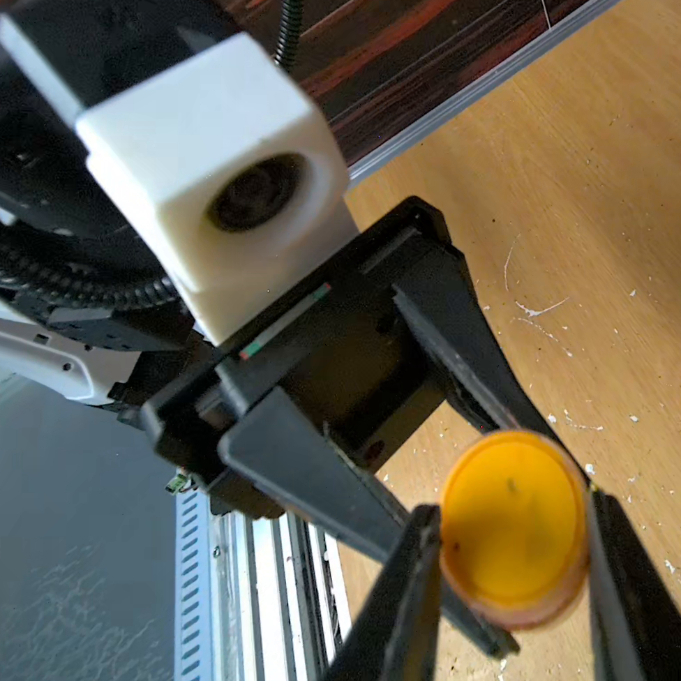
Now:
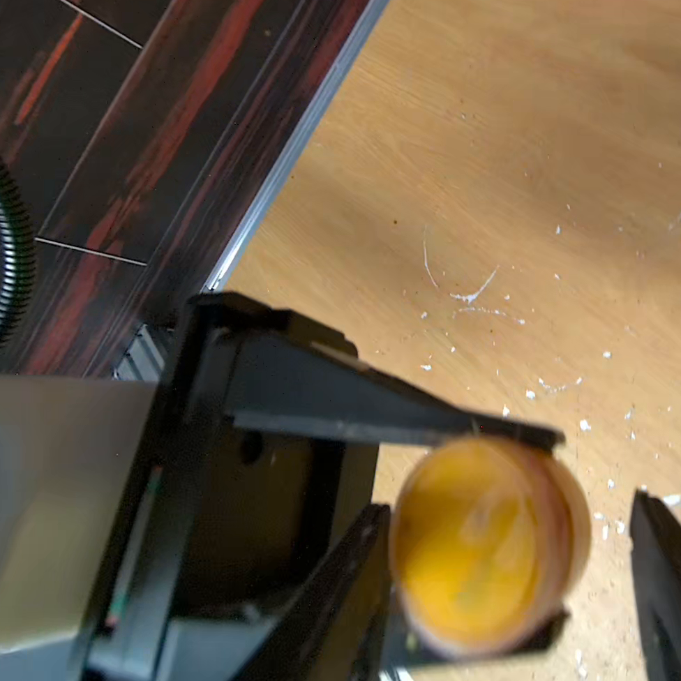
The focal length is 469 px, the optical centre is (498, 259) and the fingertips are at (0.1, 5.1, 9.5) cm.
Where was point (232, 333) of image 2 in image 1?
[423, 238]
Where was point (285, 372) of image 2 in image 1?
[445, 292]
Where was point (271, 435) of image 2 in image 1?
[403, 325]
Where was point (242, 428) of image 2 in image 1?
[396, 305]
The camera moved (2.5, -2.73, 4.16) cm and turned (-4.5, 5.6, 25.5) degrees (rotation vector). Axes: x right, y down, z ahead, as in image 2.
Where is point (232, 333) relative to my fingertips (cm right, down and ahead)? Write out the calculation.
Same point in image 1: (423, 238)
Lens distortion: small
With the camera's turn undone = (423, 238) rotated by (4.5, -5.6, -25.5) degrees = (366, 247)
Disparity in x = 366 - 232 = 134 px
Pixels from centre = 366 - 498 = -132 px
Depth = (focal length * move right - pixels from centre * move ahead) / disparity = (469 * 2.5 - (-132) * 4.16) / 134 = (1172.5 - (-549.12)) / 134 = 1721.62 / 134 = 12.8 cm
Right of the camera = (x - centre x) * depth / focal length = (232 - 498) * 12.8 / 469 = -7.3 cm
Down from the camera = (y - centre y) * depth / focal length = (333 - 259) * 12.8 / 469 = 2.0 cm
Offset = (right, down, depth) - fingertips = (-7.3, 2.0, 12.8) - (0.1, 5.1, 9.5) = (-7.4, -3.1, 3.3) cm
Would closing now pinch that exact spot? no
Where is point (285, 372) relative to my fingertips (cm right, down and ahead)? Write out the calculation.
Same point in image 1: (445, 292)
Lens distortion: small
With the camera's turn undone = (445, 292) rotated by (4.5, -5.6, -25.5) degrees = (411, 286)
Disparity in x = 411 - 285 = 126 px
Pixels from centre = 411 - 498 = -87 px
Depth = (focal length * move right - pixels from centre * move ahead) / disparity = (469 * 2.5 - (-87) * 4.16) / 126 = (1172.5 - (-361.92)) / 126 = 1534.42 / 126 = 12.2 cm
Right of the camera = (x - centre x) * depth / focal length = (285 - 498) * 12.2 / 469 = -5.5 cm
Down from the camera = (y - centre y) * depth / focal length = (372 - 259) * 12.2 / 469 = 2.9 cm
Offset = (right, down, depth) - fingertips = (-5.5, 2.9, 12.2) - (0.1, 5.1, 9.5) = (-5.6, -2.2, 2.7) cm
Would closing now pinch that exact spot? no
